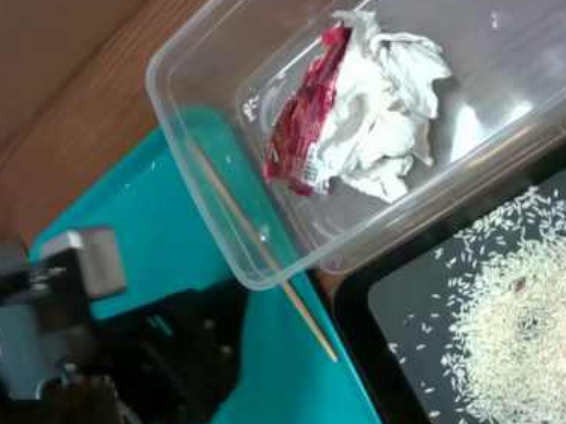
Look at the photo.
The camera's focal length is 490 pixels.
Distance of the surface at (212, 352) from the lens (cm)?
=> I'd say 29.9 cm.
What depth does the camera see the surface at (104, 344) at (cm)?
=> Around 28.3 cm.
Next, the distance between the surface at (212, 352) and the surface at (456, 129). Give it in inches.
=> ~8.8 in
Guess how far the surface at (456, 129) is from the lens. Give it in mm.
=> The surface at (456, 129) sits about 340 mm away.
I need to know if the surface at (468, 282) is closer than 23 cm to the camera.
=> No.
